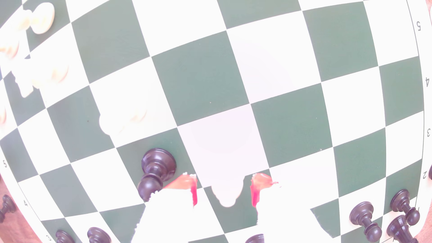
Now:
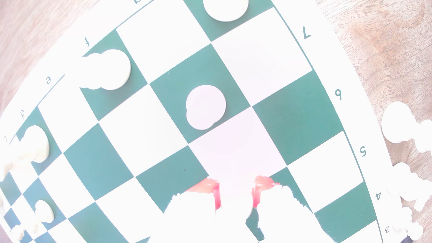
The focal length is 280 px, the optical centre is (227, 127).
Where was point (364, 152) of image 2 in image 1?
[419, 26]
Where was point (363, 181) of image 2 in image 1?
[418, 55]
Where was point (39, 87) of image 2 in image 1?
out of view
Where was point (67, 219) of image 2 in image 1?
[70, 23]
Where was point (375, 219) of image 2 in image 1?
[423, 110]
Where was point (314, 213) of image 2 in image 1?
[379, 67]
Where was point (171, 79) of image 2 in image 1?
out of view
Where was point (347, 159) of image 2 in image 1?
[408, 24]
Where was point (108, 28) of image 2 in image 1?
out of view
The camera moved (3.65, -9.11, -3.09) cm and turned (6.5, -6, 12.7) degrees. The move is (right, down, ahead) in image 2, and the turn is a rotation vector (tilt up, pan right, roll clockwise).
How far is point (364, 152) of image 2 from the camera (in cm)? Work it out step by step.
Same point in image 1: (419, 26)
Lens distortion: too large to triangulate
Depth ~ 14.5 cm
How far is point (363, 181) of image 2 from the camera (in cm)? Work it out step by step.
Same point in image 1: (418, 55)
Lens distortion: too large to triangulate
Depth ~ 14.9 cm
